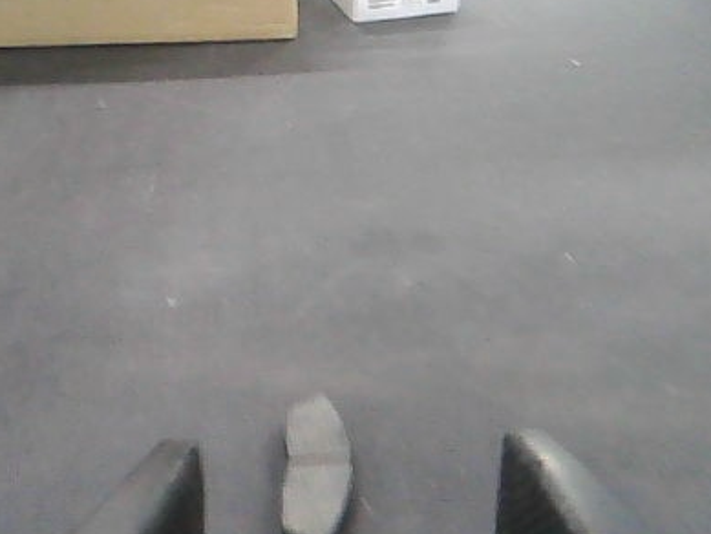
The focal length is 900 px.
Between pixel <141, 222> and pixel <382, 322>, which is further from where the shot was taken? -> pixel <141, 222>
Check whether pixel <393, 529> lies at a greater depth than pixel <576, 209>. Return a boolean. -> false
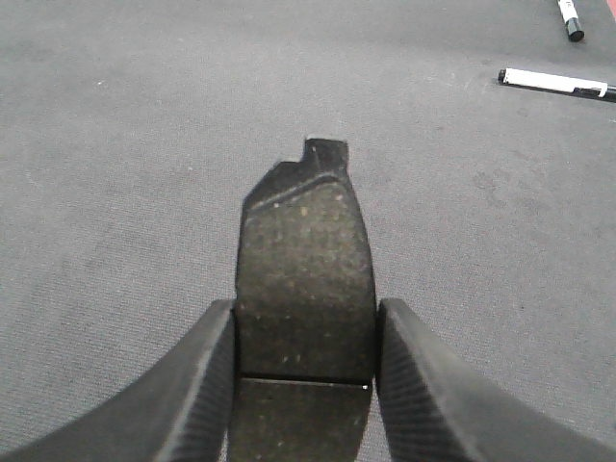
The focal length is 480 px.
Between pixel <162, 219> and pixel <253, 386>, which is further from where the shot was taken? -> pixel <162, 219>
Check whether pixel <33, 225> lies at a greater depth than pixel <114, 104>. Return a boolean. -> false
